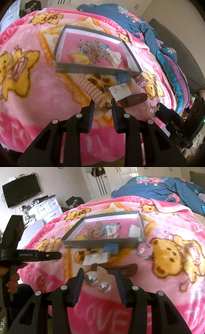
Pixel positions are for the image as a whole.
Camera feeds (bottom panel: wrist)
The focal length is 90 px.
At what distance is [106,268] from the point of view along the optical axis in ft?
0.66

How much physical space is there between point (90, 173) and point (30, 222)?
2.88 metres

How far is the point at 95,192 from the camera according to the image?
2.96 m

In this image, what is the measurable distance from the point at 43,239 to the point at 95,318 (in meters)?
0.54

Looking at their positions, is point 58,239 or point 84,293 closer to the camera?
point 84,293

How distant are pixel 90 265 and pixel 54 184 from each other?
2.36 metres

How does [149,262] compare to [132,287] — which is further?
[149,262]

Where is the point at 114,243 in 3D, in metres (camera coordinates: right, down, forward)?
(0.034, -0.022, 0.254)

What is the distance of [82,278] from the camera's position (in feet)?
0.34

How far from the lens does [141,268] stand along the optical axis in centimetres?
18.9

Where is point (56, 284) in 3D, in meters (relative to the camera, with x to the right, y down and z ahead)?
(-0.123, 0.093, 0.208)

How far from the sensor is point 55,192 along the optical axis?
5.280ft

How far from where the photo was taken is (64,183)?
178.8 cm

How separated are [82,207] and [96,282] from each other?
0.80 m

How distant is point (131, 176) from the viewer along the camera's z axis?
1.76 metres

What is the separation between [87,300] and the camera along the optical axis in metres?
0.17

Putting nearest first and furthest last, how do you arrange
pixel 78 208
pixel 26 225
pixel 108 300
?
pixel 108 300 < pixel 78 208 < pixel 26 225

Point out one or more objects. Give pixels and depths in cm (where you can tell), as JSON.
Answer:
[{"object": "brown barrette", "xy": [114, 268]}, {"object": "box", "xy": [100, 241], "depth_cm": 26.6}, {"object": "clear pearl-and-leaf clip", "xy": [100, 281]}]
